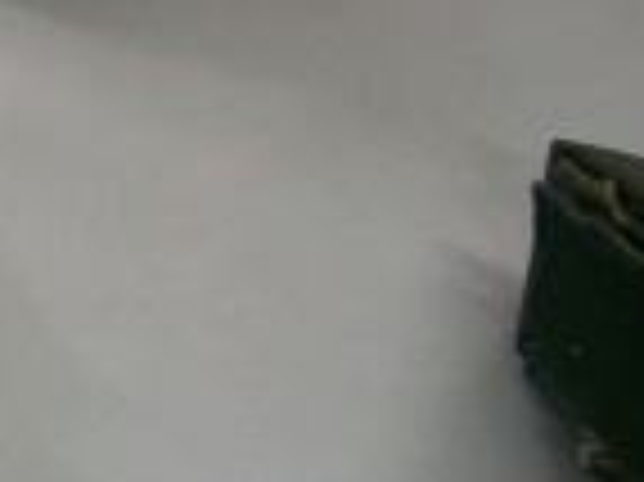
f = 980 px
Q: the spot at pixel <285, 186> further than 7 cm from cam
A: yes
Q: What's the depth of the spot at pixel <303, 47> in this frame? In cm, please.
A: That's 12.8 cm.
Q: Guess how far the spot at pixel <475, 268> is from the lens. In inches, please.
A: 4.7 in, roughly.
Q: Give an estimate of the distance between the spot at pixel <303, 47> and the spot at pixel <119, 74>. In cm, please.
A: That's roughly 2.4 cm.
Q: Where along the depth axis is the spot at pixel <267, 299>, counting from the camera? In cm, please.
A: It's 11.1 cm away.
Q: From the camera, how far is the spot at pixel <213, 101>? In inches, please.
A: 4.8 in or so.
